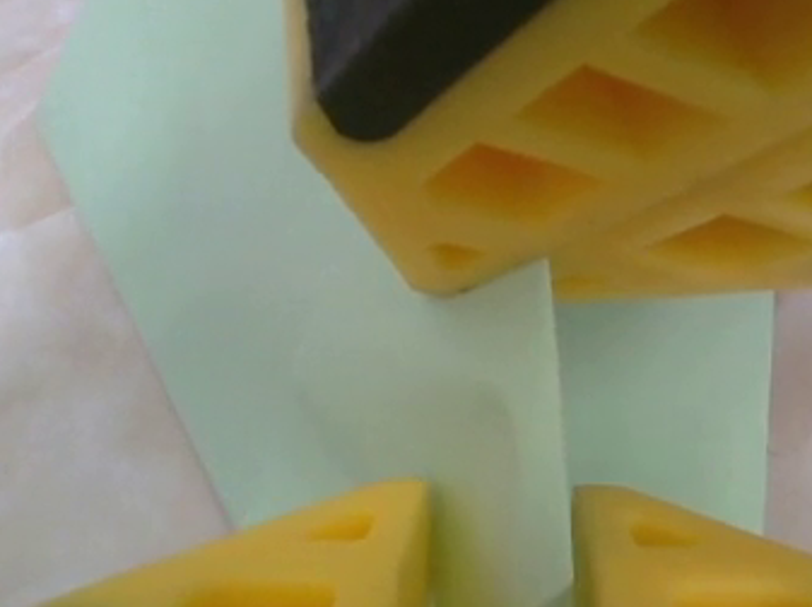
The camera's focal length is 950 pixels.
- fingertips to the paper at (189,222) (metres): 0.083
